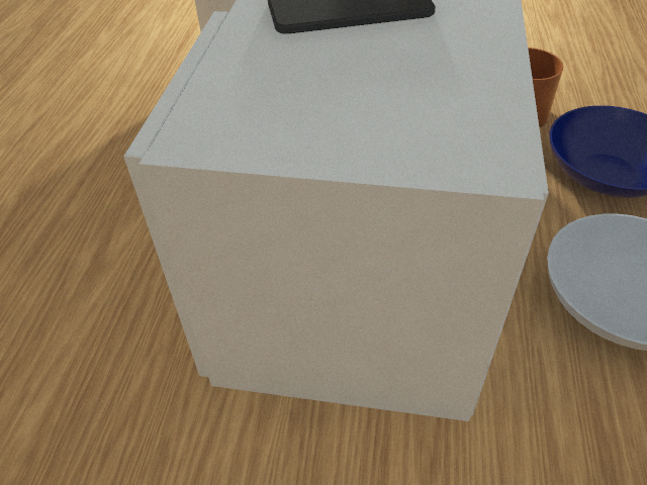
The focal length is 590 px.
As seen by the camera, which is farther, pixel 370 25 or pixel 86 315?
pixel 86 315

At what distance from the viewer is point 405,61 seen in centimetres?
47.2

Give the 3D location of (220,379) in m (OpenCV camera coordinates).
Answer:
(-0.103, 0.137, 0.591)

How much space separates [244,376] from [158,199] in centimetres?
23.4

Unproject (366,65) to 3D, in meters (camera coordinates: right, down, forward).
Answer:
(0.034, -0.142, 0.470)

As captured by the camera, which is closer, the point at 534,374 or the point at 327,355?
the point at 327,355

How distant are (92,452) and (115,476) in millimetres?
36

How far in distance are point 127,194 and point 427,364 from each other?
49.8cm

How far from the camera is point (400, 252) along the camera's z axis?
41.2 cm

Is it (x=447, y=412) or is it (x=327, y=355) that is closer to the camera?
(x=327, y=355)

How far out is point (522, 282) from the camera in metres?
0.69

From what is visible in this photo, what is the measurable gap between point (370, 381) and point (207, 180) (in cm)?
26.0

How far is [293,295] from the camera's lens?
469 mm

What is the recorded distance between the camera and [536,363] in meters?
0.61

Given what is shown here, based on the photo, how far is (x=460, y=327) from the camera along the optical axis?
464 mm

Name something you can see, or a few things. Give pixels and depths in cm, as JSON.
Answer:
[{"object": "bowl", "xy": [603, 149], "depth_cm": 84.2}]

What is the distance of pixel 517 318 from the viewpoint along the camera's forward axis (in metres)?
0.65

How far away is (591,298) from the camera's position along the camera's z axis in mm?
663
